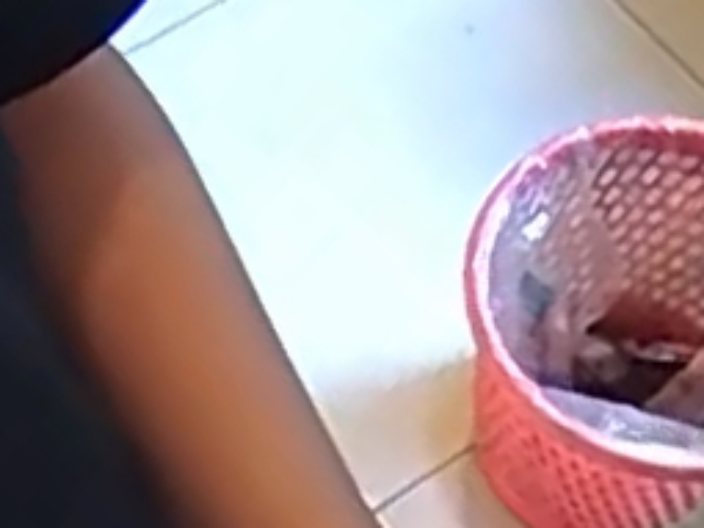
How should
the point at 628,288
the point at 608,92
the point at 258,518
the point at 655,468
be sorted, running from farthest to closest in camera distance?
1. the point at 608,92
2. the point at 628,288
3. the point at 655,468
4. the point at 258,518

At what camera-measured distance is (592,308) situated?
1.573 metres

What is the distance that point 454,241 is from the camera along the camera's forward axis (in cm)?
180.9

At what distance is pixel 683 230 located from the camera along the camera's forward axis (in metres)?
1.536

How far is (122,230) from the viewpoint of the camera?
1.504ft

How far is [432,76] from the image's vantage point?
1.875 m

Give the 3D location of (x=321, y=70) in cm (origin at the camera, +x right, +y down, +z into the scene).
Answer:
(-3.5, -22.2, 188.6)

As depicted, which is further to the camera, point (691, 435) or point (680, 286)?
point (680, 286)

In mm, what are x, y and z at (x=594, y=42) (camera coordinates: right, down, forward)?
(271, -248, 1869)

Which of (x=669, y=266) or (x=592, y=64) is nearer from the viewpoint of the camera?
(x=669, y=266)

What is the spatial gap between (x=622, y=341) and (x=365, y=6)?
0.561 m

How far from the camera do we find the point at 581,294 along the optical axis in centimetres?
156.6

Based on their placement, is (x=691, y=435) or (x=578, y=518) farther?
(x=578, y=518)

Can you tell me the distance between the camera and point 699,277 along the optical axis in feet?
5.146

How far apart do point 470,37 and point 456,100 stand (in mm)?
79

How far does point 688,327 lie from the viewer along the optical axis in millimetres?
1621

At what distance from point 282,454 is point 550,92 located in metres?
1.442

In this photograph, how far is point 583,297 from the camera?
1.570m

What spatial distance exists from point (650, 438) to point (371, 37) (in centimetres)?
73.3

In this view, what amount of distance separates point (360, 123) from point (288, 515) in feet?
4.719

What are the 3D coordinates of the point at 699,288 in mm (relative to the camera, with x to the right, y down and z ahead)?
(325, 23, 1580)

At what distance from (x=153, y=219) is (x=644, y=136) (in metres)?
1.017

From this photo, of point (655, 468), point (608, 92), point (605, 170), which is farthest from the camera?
point (608, 92)
